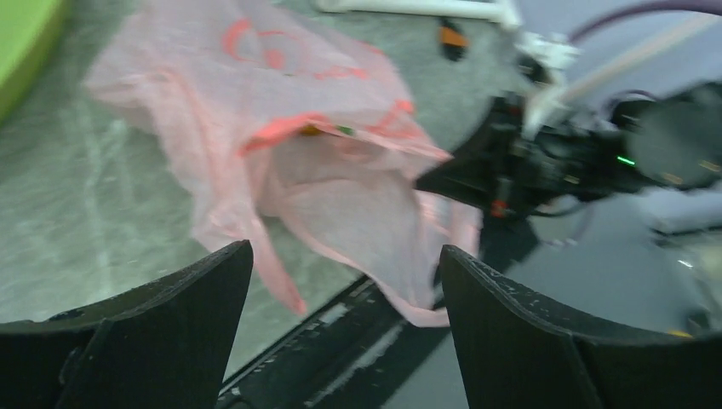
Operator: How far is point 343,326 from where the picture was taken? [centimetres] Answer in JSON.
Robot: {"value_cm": 40.3}
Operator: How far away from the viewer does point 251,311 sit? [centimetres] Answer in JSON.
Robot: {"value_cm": 36.6}
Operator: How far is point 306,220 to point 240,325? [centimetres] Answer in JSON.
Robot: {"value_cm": 12.2}
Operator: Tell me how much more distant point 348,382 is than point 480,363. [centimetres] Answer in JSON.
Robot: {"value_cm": 29.1}
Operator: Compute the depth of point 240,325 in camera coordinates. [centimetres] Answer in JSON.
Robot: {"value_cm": 35.9}
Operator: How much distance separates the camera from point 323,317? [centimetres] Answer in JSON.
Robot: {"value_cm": 39.7}
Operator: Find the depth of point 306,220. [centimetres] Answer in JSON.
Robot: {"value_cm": 38.0}
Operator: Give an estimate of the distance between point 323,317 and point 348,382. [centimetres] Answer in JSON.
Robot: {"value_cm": 7.2}
